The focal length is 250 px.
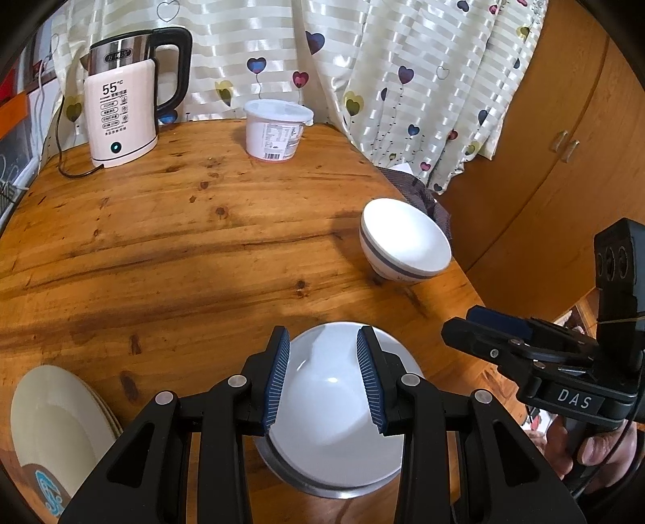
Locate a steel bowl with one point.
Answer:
(323, 486)

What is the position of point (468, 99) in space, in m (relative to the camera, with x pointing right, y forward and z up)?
(0.510, 0.584, 0.587)

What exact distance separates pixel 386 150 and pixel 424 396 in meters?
0.923

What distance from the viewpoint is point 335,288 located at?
26.0cm

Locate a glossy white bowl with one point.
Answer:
(335,407)

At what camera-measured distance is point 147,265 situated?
0.694 feet

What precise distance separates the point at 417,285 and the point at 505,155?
81.7 cm

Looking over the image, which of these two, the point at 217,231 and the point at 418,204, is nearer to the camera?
the point at 217,231

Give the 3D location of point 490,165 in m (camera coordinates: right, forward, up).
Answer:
(0.662, 0.731, 0.405)

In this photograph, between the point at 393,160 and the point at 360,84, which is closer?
the point at 360,84

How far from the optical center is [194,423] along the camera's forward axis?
0.061 meters

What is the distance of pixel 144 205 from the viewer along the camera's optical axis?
0.257m

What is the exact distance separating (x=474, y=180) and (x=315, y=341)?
3.256 feet

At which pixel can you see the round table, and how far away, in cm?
(169, 250), 23.1 cm

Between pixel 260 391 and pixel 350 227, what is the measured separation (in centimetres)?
27.9

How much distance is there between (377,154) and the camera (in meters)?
0.827

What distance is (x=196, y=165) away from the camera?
0.334 m

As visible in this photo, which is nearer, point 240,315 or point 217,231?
point 240,315

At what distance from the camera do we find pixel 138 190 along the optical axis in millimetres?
270

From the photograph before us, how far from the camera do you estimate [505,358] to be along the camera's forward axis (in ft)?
0.324
